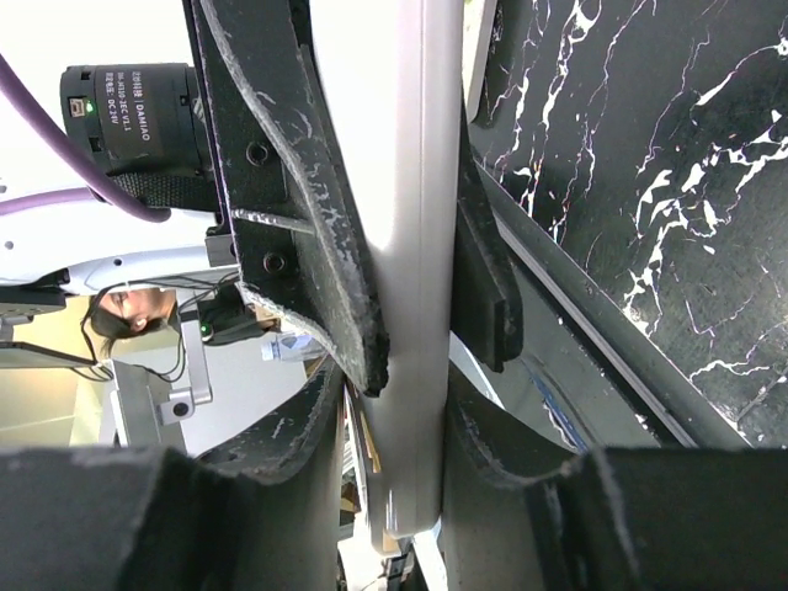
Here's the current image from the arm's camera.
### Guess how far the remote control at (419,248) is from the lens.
Looks like 8.3 centimetres.

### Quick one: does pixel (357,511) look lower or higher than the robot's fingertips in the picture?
Pixel (357,511) is lower in the picture.

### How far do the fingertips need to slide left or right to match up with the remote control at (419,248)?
0.5 centimetres to the right, more or less.

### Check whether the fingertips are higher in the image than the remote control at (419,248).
No.

